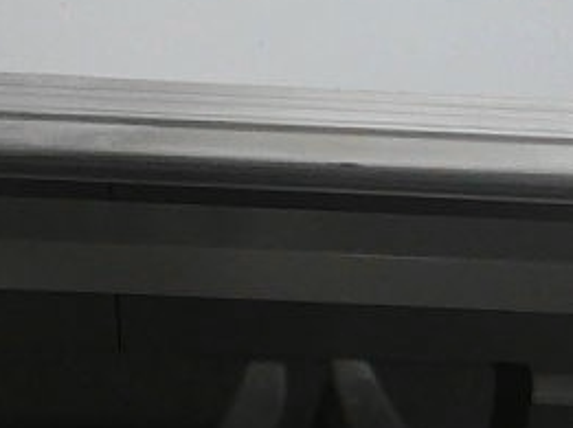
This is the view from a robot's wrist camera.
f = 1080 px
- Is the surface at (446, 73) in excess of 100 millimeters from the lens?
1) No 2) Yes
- 2
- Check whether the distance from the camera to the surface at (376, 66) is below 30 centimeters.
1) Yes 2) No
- 1
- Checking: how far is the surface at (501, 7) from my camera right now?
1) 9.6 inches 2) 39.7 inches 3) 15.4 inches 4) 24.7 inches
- 1
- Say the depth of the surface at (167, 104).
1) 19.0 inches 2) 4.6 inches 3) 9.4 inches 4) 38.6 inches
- 3
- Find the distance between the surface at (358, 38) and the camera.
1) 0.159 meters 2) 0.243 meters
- 2
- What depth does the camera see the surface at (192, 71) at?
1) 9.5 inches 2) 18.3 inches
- 1
